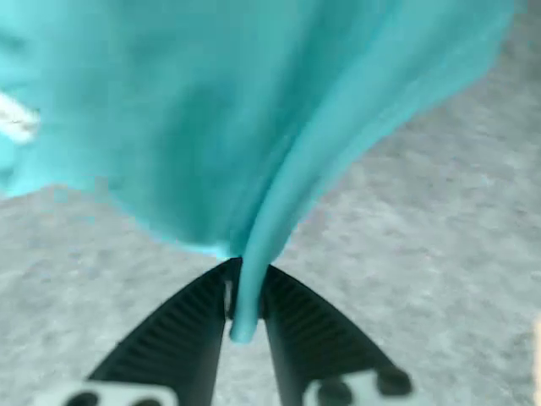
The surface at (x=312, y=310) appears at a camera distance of 106 millimeters.
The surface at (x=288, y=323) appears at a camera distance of 103 millimeters.
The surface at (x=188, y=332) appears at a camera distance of 97 millimeters.
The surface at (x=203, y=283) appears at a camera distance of 116 millimeters.
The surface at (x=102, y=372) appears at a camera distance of 81 millimeters.
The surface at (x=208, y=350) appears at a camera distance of 96 millimeters.
